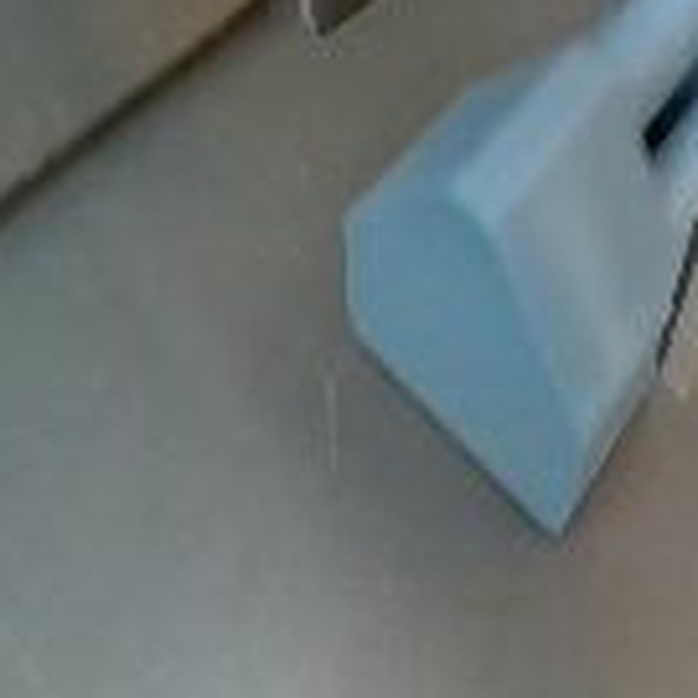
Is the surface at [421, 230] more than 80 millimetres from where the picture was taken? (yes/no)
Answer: Yes.
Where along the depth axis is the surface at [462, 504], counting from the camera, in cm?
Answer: About 18.2 centimetres.
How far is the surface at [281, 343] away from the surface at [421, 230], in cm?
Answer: About 6.0 centimetres.
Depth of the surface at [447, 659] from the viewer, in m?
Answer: About 0.169 metres.
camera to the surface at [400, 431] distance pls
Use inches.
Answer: About 7.5 inches.
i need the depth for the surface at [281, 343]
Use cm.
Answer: About 20.3 centimetres.
